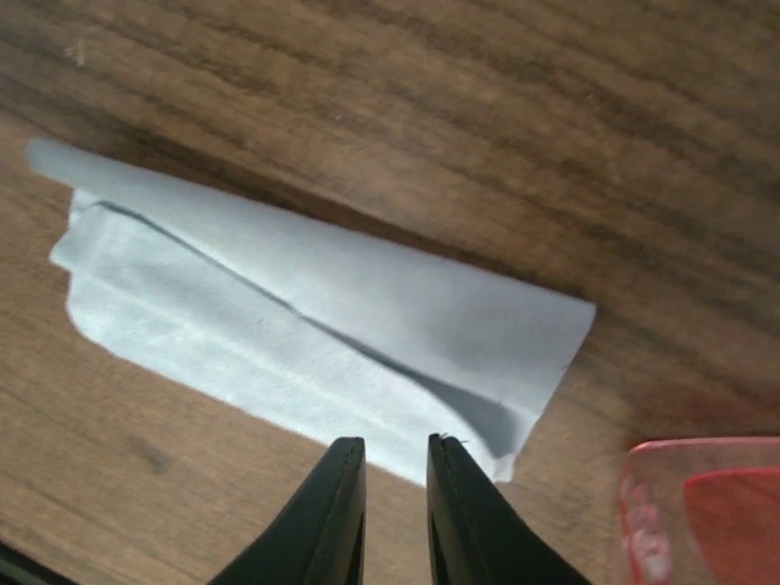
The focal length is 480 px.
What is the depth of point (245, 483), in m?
0.15
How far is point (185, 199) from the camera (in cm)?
11.3
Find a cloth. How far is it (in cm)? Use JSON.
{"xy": [334, 332], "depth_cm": 12.3}
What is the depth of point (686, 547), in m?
0.09
